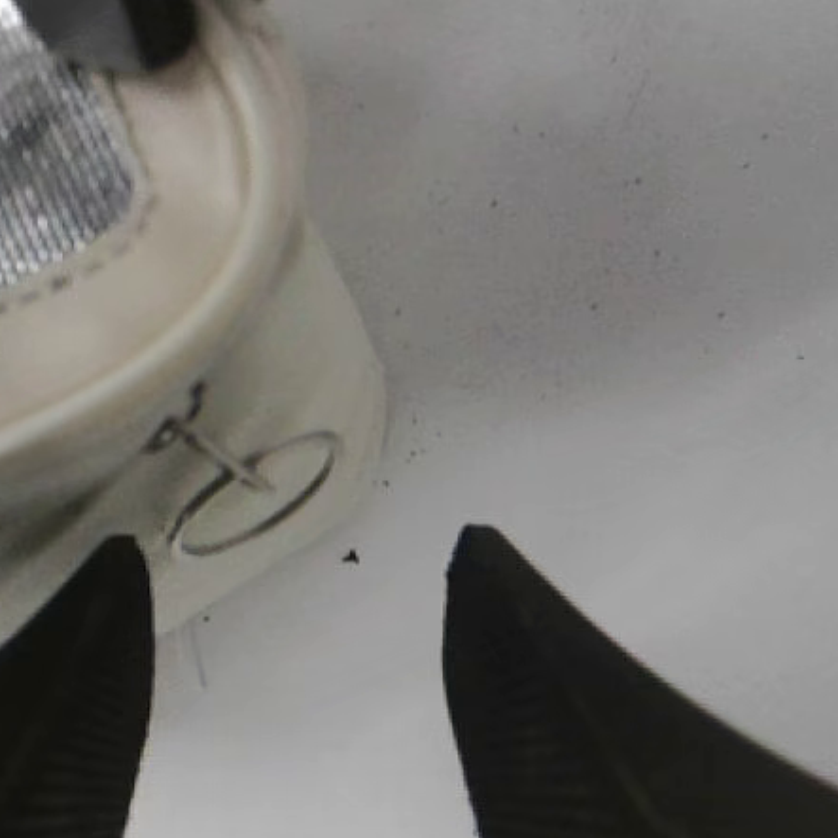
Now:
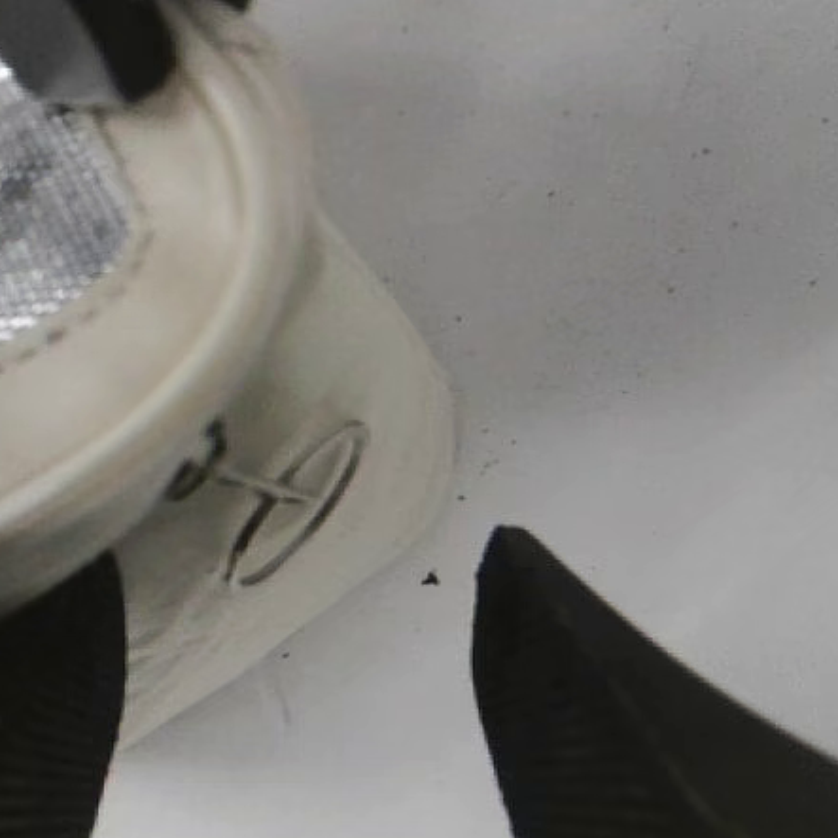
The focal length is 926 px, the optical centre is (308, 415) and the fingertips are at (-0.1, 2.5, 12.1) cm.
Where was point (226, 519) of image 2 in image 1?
[183, 482]
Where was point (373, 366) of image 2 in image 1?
[327, 345]
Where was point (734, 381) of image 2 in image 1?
[645, 396]
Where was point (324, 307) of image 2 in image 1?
[295, 290]
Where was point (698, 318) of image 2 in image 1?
[618, 335]
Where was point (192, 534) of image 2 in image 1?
[152, 489]
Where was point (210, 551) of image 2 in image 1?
[163, 509]
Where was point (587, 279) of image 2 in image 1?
[519, 288]
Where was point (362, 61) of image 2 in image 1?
[327, 52]
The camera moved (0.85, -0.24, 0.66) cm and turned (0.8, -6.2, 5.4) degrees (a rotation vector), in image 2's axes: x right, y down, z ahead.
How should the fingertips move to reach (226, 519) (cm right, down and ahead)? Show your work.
In image 1: (183, 482)
Lens distortion: small
With the camera's turn undone = (183, 482) rotated by (-0.8, 6.2, -5.4) degrees = (291, 501)
Shift in x = 291 - 226 = 65 px
Pixels from centre = 291 - 308 = -17 px
Depth = (focal length · move right - pixels from centre · move ahead) / shift = (926 · 0.85 - (-17) · 0.66) / 65 = (787.1 - (-11.22)) / 65 = 798.32 / 65 = 12.3 cm
Right of the camera = (x - centre x) · depth / focal length = (226 - 308) · 12.3 / 926 = -1.1 cm
Down from the camera = (y - centre y) · depth / focal length = (519 - 415) · 12.3 / 926 = 1.4 cm
Offset = (right, down, depth) - fingertips = (-1.1, 1.4, 12.3) - (-0.1, 2.5, 12.1) = (-1.0, -1.1, 0.2) cm
Would the fingertips close on that exact spot? maybe
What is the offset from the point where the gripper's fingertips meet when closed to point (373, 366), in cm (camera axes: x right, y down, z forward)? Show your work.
In image 1: (327, 345)
Lens distortion: small
With the camera's turn undone = (327, 345) rotated by (-0.8, 6.2, -5.4) degrees = (422, 351)
Shift in x = 422 - 373 = 49 px
Pixels from centre = 422 - 308 = 114 px
Depth = (focal length · move right - pixels from centre · move ahead) / shift = (926 · 0.85 - 114 · 0.66) / 49 = (787.1 - 75.24) / 49 = 711.86 / 49 = 14.5 cm
Right of the camera = (x - centre x) · depth / focal length = (373 - 308) · 14.5 / 926 = 1.0 cm
Down from the camera = (y - centre y) · depth / focal length = (366 - 415) · 14.5 / 926 = -0.8 cm
Offset = (right, down, depth) - fingertips = (1.0, -0.8, 14.5) - (-0.1, 2.5, 12.1) = (1.1, -3.3, 2.4) cm
Would the fingertips close on that exact spot? no
